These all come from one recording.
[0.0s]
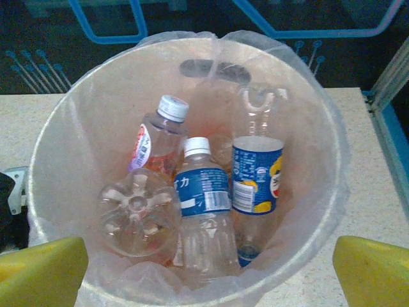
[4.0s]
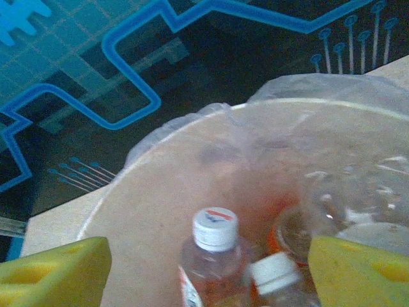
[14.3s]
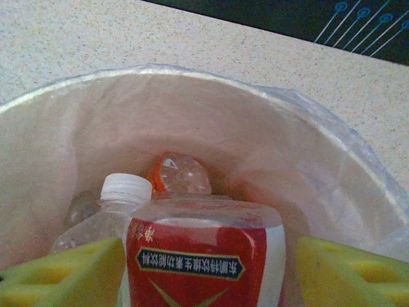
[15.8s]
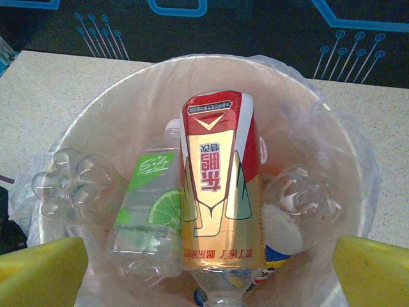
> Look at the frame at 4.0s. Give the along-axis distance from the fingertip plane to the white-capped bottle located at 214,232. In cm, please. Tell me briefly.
Looks like 6.2 centimetres.
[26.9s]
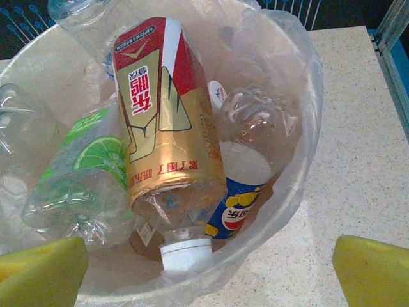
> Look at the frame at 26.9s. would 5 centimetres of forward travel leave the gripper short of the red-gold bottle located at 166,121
yes
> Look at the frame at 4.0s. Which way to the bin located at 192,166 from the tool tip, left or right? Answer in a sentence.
For the bin located at 192,166, it's left.
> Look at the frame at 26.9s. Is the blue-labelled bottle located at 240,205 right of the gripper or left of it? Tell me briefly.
Confirmed: right.
